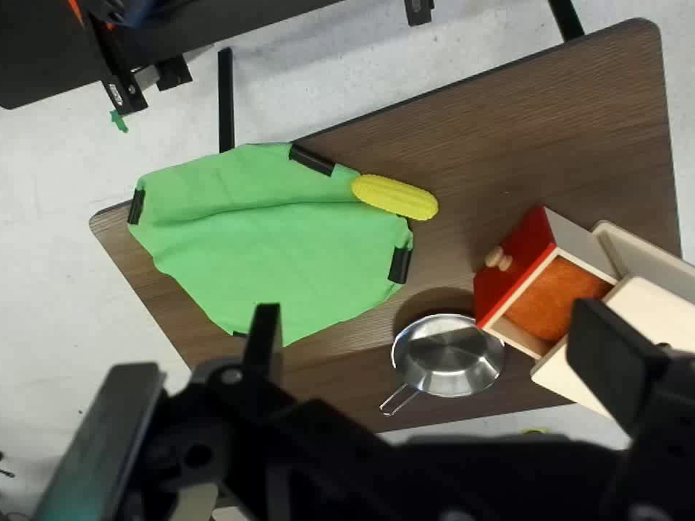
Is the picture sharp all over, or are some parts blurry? The tabletop is fairly clear, but the dark gripper parts close to the camera look blurry.
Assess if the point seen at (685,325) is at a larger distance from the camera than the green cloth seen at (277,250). no
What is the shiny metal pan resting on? The brown wood-grain table
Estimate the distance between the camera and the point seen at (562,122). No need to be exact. Its depth is about 51 cm.
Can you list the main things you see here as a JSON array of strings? ["green cloth", "yellow corn cob", "metal pan", "wooden box with a red front", "wood-grain table", "black tape", "black gripper"]
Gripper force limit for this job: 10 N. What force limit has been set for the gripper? The gripper force limit is set to 10 N.
